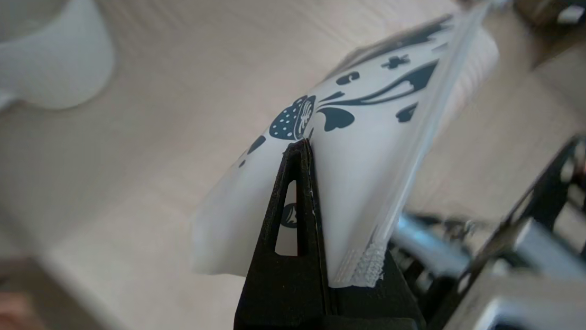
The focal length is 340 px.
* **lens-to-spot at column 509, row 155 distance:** 131.8 centimeters
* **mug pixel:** column 21, row 48
